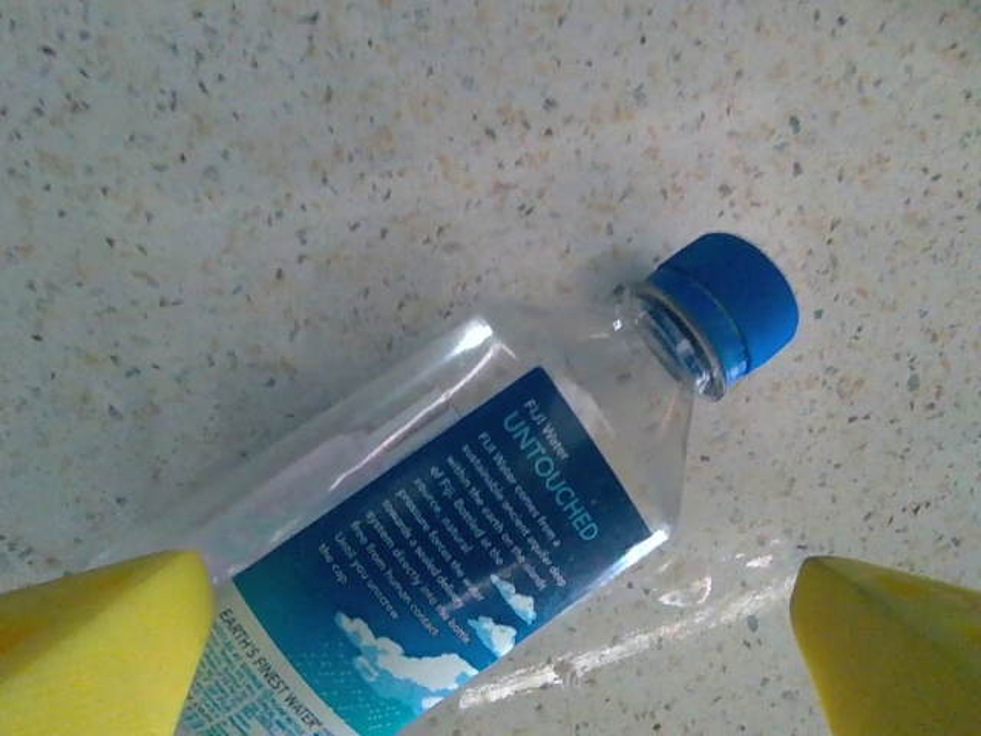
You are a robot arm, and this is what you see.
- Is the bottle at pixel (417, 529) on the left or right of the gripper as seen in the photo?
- left
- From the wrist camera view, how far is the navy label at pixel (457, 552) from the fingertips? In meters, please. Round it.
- 0.01 meters
